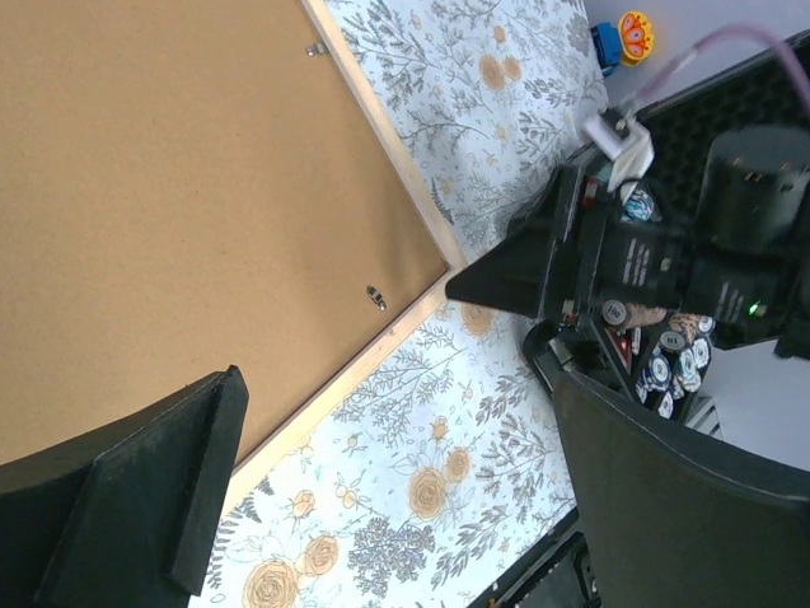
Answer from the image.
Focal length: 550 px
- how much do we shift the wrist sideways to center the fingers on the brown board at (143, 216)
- 16.1 centimetres left.
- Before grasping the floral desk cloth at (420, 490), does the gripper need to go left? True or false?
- False.
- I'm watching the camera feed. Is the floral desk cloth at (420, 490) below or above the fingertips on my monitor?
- Below.
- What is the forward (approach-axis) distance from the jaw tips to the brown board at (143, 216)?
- About 17.9 centimetres.
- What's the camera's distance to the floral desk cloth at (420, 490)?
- About 45.2 centimetres.
